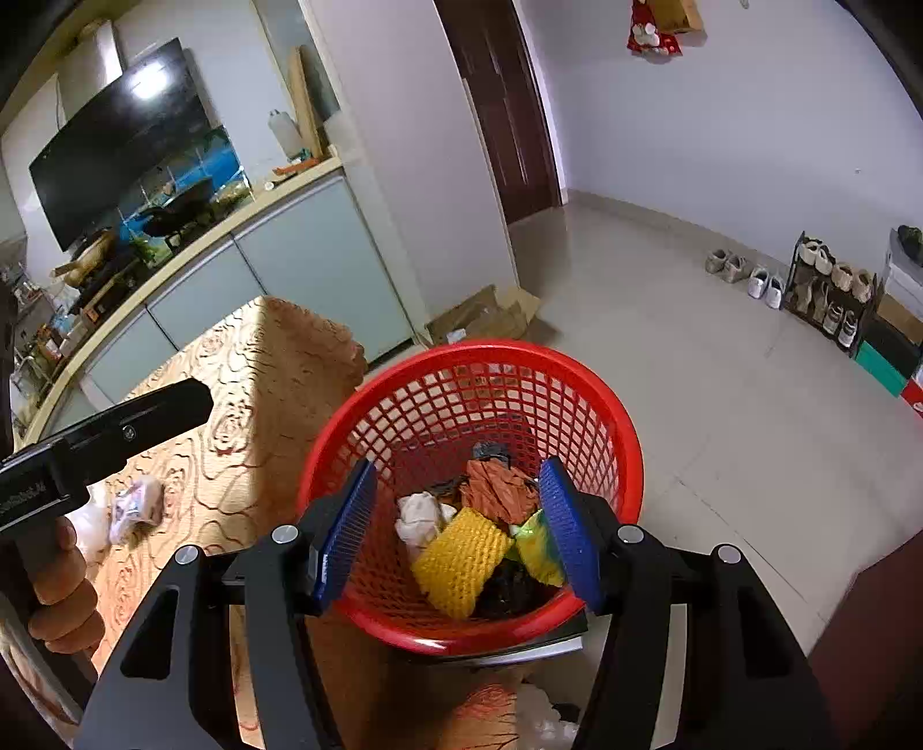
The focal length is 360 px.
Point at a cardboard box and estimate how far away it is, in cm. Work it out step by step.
Location: (488, 313)
Edges: (438, 317), (537, 309)
Size in pixels = sqrt((537 - 438)^2 + (317 - 309)^2) = 99 px
True size ≈ 29.2 cm
Depth = focal length * true size / size in pixels = 360 * 29.2 / 99 = 106.2 cm
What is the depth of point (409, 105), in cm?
65.0
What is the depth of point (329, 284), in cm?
107.3
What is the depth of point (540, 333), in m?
1.253
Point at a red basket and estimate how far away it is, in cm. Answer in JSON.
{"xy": [418, 420], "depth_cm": 28.3}
